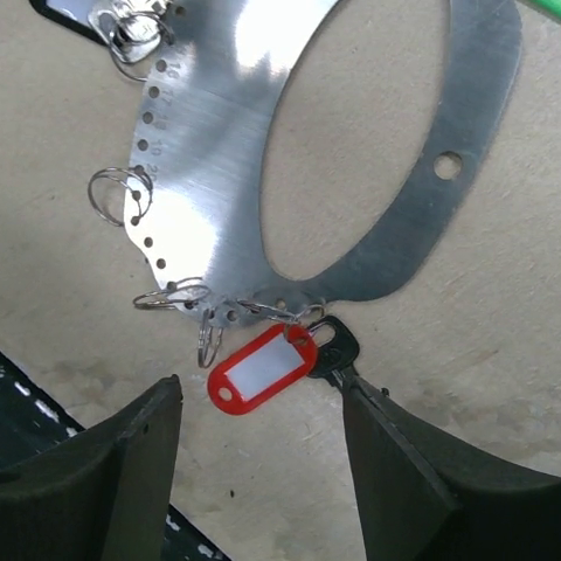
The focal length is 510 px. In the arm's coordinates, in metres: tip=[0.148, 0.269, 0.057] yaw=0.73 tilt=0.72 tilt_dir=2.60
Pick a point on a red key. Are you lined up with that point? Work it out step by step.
Red key: at (271, 362)
Where the gripper would land, going straight down: (293, 342)
Offset right in the image ~ -0.009 m
Offset up in the image ~ -0.008 m
Image right, in the arm's axes = (cos(yaw), sin(yaw)) = (cos(0.73), sin(0.73)) = (0.745, 0.667)
Image up, in the arm's axes = (-sin(yaw), cos(yaw)) = (-0.667, 0.745)
Move = offset right * image right + offset up * image up = -0.009 * (0.745, 0.667) + (-0.008) * (-0.667, 0.745) = (-0.001, -0.012) m
Target = tip + move = (0.148, 0.269) + (-0.001, -0.012) = (0.147, 0.257) m
Length of the move = sqrt((-0.001)**2 + (-0.012)**2) = 0.012 m
Lined up (within 0.02 m)? 0.012 < 0.02, so yes
